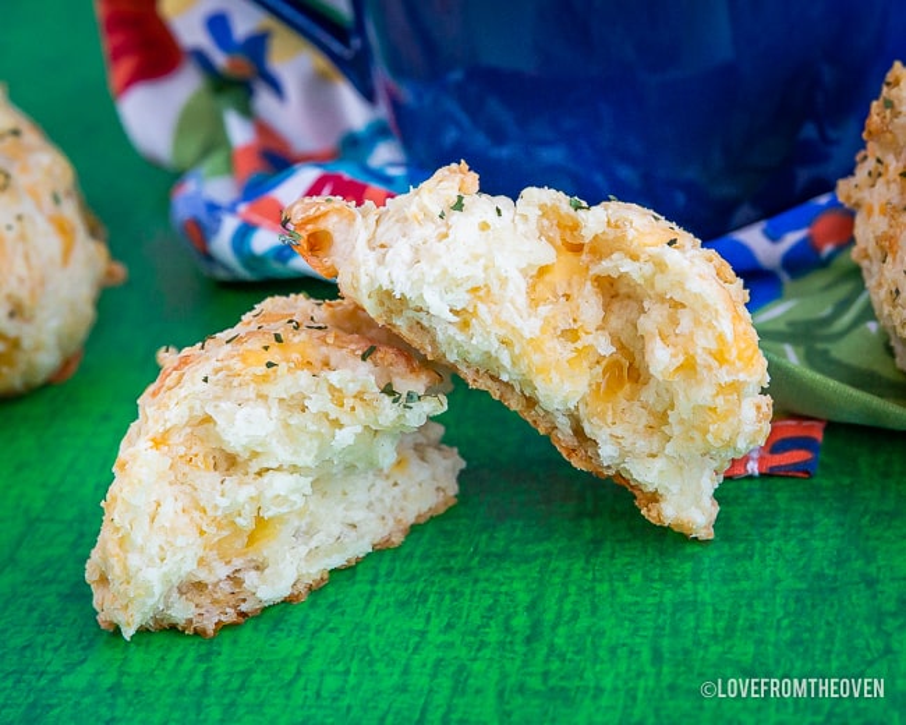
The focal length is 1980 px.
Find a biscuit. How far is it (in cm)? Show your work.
Pixel: (565, 326)
Edges: (310, 197), (765, 435)
Size in pixels = sqrt((765 - 310)**2 + (435 - 197)**2) = 513 px
Real size ~ 6.5 cm
Distance = focal length * real size / size in pixels = 1980 * 6.5 / 513 = 25.1 cm
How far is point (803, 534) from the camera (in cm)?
26.3
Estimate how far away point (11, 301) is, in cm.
31.1
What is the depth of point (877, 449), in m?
0.280
